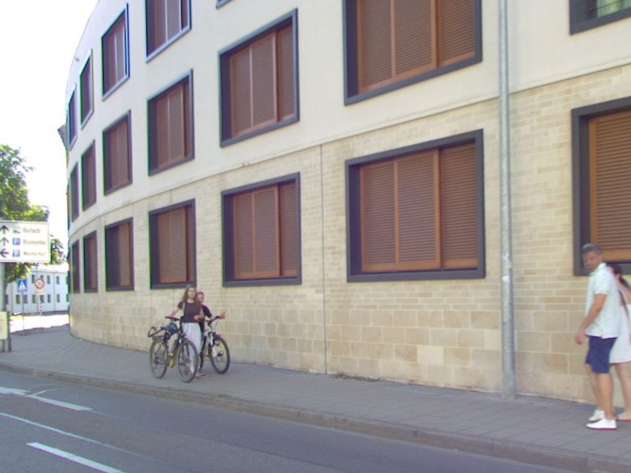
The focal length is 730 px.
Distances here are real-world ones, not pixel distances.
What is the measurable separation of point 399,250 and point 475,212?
1.59 m

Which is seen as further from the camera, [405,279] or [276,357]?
[276,357]

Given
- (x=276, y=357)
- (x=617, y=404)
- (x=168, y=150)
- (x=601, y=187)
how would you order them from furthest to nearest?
(x=168, y=150) → (x=276, y=357) → (x=601, y=187) → (x=617, y=404)

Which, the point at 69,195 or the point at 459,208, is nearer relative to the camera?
the point at 459,208

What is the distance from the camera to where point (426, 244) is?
1134 cm

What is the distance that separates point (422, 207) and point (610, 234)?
10.5 ft

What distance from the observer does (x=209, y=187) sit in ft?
54.9

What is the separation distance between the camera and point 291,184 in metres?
14.4

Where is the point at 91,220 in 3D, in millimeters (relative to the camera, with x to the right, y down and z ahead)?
(-7856, -505, 26025)

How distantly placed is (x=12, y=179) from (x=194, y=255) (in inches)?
2320

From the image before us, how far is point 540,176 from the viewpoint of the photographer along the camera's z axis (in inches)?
378

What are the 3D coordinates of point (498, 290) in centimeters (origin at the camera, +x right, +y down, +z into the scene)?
(255, 74, 1005)

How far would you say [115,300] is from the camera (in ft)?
74.2

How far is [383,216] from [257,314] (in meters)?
4.07

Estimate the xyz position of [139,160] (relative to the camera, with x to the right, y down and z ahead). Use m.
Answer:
(-4.89, -2.05, 20.75)

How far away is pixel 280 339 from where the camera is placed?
14.2 metres

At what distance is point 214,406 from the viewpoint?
1063 cm

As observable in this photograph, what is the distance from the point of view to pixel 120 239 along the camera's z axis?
22898mm

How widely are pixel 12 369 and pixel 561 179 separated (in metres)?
14.1

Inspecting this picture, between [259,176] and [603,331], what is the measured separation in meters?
8.99

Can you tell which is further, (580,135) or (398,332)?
(398,332)

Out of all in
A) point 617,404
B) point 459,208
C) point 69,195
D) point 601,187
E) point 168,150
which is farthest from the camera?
point 69,195

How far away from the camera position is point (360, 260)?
12.6 m
